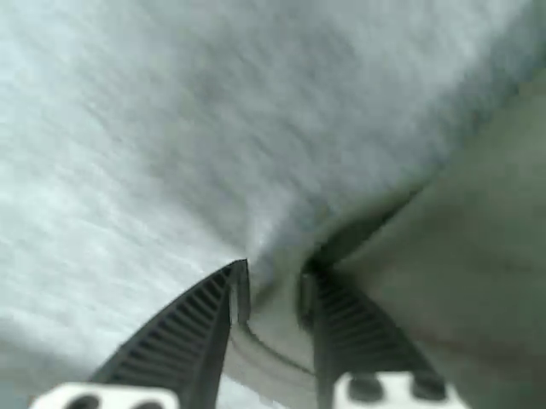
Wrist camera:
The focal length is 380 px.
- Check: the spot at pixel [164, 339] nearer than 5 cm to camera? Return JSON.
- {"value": false}
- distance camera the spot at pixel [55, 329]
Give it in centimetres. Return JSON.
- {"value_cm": 15}
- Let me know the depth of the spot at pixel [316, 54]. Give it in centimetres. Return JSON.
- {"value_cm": 11}
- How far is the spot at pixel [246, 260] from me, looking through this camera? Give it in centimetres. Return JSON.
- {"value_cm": 13}
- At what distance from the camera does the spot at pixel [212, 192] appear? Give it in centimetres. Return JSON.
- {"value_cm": 13}
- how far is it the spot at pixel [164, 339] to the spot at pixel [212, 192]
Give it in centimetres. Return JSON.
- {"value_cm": 5}
